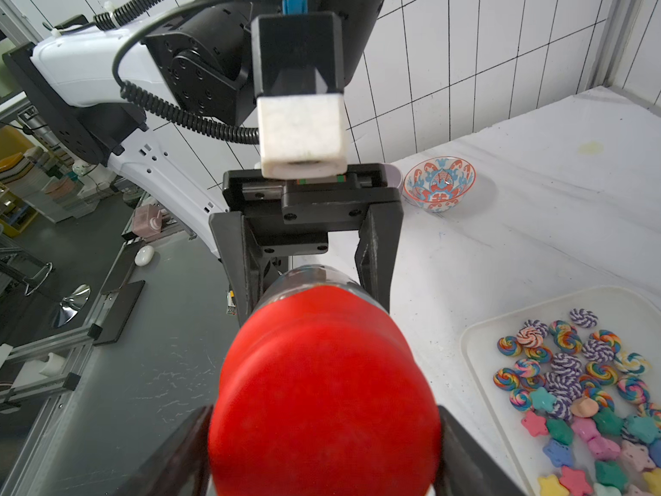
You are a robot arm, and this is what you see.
What's the camera's distance to the red lid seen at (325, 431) in mm? Use a full sentence.
The camera sees the red lid at a depth of 72mm.
